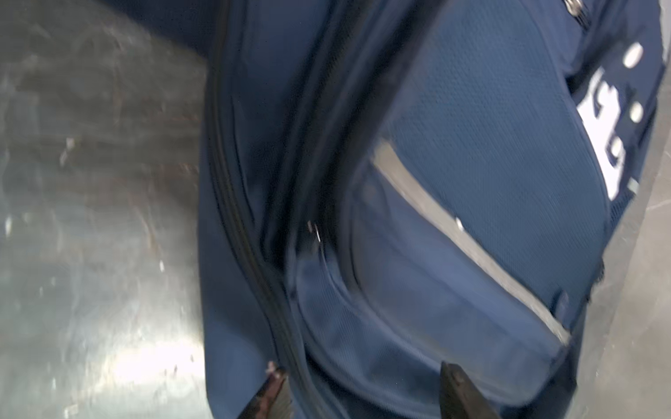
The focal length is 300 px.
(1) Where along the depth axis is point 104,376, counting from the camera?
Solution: 0.139 meters
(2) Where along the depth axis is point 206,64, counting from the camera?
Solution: 0.138 meters
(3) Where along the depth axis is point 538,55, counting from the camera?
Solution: 0.132 meters
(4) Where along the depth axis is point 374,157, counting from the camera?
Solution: 0.105 meters
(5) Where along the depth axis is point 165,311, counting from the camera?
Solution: 0.146 meters
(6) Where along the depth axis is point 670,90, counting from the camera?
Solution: 0.490 meters
